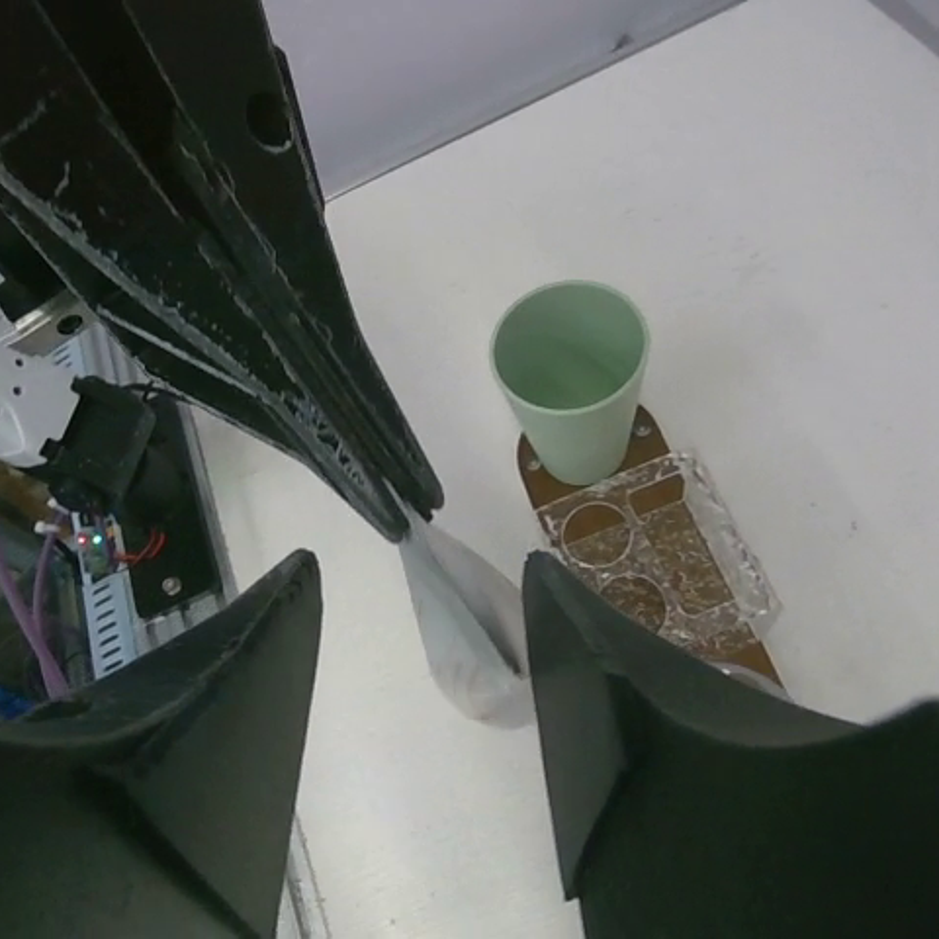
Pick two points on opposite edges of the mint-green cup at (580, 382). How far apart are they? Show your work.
Real size ≈ 8.3 cm
Endpoints: (491, 365), (638, 394)
Size in the image = √((638 − 491)² + (394 − 365)²) = 150 px
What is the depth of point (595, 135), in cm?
68.6
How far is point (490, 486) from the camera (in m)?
0.565
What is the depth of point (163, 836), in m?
0.061
